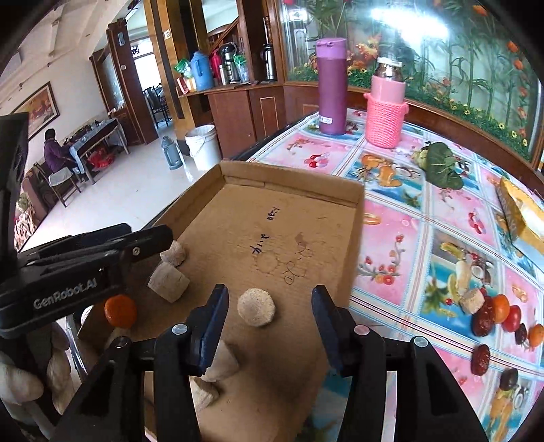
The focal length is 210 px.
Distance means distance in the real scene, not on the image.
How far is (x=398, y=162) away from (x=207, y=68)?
165.4cm

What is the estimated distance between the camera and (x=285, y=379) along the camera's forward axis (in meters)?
0.131

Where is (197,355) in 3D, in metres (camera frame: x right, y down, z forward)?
(-0.026, 0.044, 0.063)

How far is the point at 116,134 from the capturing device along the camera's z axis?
2.608 m

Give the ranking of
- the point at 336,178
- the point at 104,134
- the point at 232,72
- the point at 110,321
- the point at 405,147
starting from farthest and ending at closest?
the point at 104,134 → the point at 232,72 → the point at 405,147 → the point at 336,178 → the point at 110,321

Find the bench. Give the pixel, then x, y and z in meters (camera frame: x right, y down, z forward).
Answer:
(391,238), at (0.140, 0.004, 0.209)

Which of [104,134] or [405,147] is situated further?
[104,134]

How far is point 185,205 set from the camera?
0.818ft

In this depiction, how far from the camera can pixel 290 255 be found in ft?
0.677

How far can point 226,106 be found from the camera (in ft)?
4.339

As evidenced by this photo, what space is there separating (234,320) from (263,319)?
1.39 inches

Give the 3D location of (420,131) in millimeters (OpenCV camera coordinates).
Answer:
(381, -258, 373)

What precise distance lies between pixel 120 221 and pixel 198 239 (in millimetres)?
1840

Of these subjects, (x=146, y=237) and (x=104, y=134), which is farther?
(x=104, y=134)

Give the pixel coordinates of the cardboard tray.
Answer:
(354,245)

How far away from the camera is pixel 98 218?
166.3 centimetres

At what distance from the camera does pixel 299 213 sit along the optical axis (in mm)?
245

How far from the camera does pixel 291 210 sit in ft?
0.815

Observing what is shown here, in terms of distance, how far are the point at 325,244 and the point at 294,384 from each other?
0.138 m
